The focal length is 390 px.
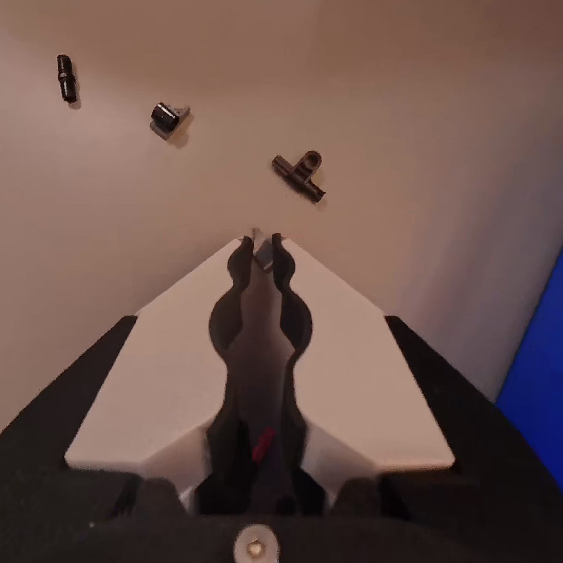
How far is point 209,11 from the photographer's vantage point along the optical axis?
0.505 ft

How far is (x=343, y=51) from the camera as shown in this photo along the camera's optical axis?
0.161 meters

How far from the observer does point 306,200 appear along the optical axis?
0.159 meters

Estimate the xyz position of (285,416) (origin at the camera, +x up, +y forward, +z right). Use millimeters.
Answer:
(-29, 84, 1)

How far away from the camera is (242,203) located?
0.509 feet

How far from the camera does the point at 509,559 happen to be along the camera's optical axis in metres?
0.054

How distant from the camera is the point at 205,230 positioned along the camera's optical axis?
0.153 metres

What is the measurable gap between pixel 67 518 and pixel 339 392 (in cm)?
4.8

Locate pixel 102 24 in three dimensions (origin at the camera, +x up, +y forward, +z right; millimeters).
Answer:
(100, 148, -70)

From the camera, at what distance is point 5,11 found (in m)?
0.144

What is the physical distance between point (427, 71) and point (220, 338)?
14.2 cm

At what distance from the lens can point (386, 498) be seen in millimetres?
62

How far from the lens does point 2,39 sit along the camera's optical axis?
14.3 centimetres

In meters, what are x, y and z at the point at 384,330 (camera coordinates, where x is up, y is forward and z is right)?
(-0.011, 0.092, 0.023)

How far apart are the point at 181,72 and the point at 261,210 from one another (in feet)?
0.206

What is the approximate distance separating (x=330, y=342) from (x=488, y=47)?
0.517 feet
